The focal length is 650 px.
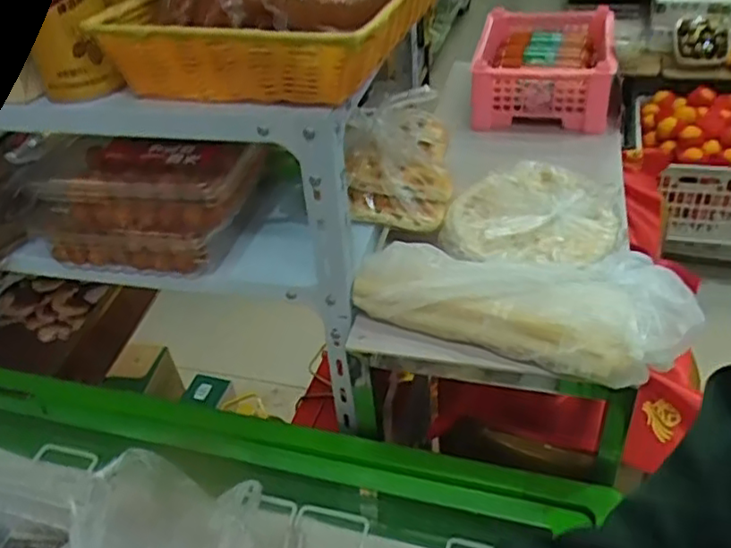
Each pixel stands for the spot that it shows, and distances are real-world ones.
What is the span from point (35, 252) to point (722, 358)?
1.831 m

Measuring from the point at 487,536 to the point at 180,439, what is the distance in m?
0.378

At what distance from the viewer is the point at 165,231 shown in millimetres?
700

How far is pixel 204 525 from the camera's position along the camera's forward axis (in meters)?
0.612

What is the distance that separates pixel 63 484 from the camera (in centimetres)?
90.2

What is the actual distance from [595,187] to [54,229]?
2.007 ft

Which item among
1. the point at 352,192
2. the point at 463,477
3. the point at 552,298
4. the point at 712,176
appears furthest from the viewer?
the point at 712,176

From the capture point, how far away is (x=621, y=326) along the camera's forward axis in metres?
0.617

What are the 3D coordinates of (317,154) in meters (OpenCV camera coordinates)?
(-0.044, -0.110, 0.595)

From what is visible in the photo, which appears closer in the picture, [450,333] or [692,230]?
[450,333]

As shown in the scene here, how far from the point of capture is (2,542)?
102.5cm

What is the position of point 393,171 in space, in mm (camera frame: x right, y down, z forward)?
(33, -121, 767)

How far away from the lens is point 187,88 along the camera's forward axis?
61.2cm

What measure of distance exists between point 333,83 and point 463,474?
44.5 cm

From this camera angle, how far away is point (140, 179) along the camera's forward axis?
0.705 metres

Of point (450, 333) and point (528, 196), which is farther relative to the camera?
point (528, 196)

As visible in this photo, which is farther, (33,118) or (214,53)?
(33,118)

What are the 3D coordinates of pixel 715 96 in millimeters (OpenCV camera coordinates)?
(1070, -545, 1992)

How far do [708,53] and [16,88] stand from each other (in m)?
2.091

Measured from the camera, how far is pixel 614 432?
69.8cm

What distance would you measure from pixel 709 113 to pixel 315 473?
1.777 metres

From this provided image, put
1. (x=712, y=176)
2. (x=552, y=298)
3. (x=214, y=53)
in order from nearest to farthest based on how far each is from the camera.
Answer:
(x=214, y=53)
(x=552, y=298)
(x=712, y=176)

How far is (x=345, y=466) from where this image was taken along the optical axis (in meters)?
0.749
